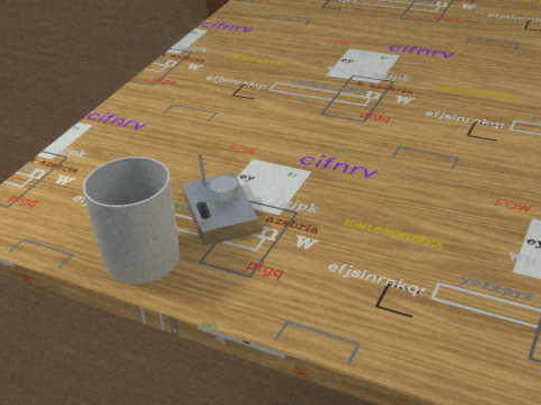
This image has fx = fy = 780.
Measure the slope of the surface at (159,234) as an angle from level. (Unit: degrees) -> 88
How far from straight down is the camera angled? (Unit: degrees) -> 54
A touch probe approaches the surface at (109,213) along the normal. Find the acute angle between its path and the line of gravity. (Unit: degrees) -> 90
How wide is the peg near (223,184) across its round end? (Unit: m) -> 0.033
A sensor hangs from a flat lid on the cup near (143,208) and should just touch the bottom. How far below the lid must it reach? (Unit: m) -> 0.103
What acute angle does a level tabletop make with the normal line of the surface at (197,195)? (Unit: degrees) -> 90
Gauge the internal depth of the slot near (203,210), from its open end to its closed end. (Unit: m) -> 0.017
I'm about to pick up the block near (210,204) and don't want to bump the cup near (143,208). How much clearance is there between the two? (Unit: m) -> 0.027
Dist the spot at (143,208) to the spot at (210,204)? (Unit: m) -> 0.141
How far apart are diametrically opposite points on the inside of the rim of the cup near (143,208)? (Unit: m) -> 0.087
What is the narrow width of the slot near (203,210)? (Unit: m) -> 0.012
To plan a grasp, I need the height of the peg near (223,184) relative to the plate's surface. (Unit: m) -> 0.013
